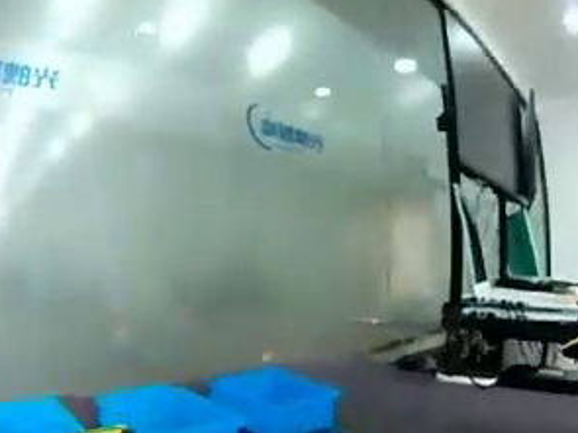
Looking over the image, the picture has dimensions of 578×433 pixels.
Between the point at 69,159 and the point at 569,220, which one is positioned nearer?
the point at 69,159

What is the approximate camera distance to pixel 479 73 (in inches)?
35.68

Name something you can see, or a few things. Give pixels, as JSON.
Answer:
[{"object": "frosted glass wall", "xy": [153, 159]}]

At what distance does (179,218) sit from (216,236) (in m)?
0.089

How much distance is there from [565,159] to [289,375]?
3.627m

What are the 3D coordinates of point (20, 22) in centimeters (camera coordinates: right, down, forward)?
(-43.4, -34.3, 54.0)

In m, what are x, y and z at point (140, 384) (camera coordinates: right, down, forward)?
(-0.260, 0.295, 0.659)

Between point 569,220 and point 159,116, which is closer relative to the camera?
point 159,116

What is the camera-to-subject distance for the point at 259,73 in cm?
91.5

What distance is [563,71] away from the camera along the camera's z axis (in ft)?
8.581

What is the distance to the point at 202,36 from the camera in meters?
0.809

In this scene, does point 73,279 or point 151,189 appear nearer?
point 73,279

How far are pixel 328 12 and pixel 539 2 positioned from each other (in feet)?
5.645

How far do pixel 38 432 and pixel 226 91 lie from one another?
2.343 ft

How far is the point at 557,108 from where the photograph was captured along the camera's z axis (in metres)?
3.112

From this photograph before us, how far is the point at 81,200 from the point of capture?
614mm

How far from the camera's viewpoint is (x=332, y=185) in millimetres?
1067

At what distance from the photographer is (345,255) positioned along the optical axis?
1.085 meters
